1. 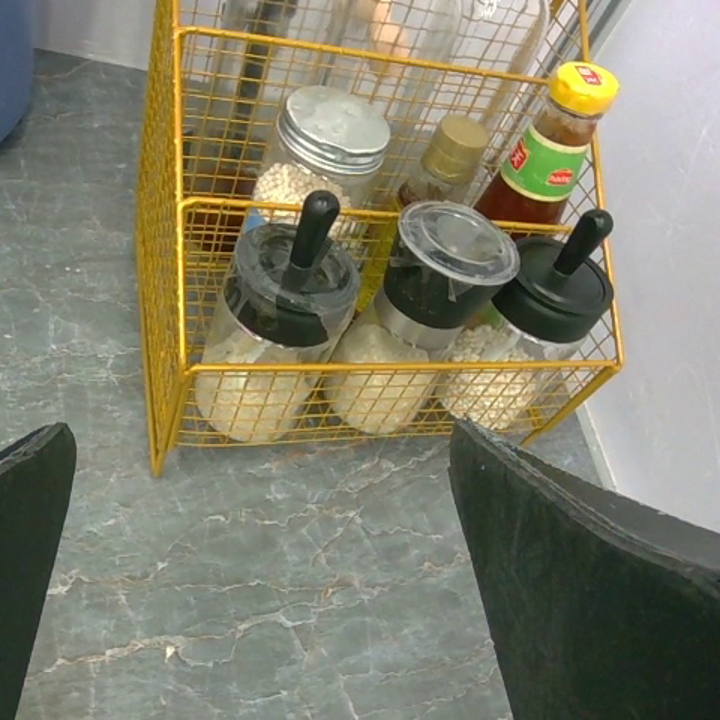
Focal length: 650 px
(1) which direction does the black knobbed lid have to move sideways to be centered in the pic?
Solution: Left
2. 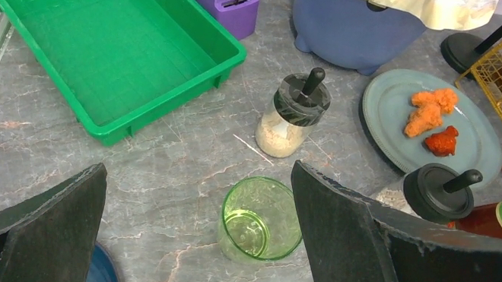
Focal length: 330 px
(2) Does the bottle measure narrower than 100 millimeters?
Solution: Yes
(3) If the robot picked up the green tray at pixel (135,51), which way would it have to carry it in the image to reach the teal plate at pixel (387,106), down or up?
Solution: Down
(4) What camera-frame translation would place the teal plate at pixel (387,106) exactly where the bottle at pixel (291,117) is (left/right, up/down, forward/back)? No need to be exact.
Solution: 192 millimeters left, then 22 millimeters down, then 143 millimeters back
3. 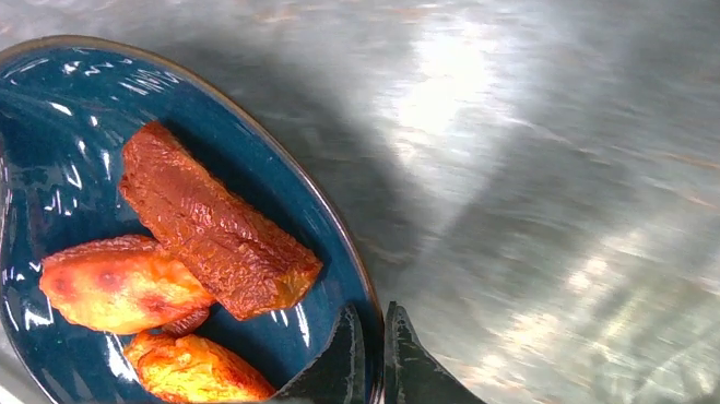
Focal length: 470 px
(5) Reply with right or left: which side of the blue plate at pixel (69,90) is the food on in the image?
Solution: Right
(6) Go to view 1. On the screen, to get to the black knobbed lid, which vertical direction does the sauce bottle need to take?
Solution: Down
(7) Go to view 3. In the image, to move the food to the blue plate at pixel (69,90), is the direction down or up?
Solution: Up
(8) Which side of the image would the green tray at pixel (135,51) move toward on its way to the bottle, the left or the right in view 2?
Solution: Right
